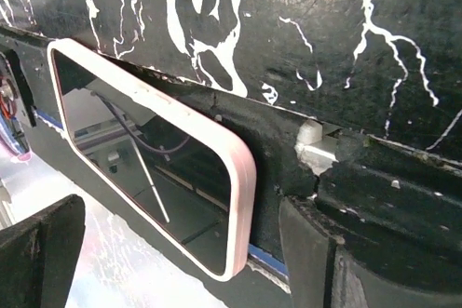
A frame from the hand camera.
Q1. How far is the phone @ (175, 163) displaced sideways from the gripper fingers (millimeters)?
A1. 3 millimeters to the left.

Q2. Is the phone @ (175, 163) still farther away than 40 millimeters along the line the tool tip is pointing? True or false?
A2. False.

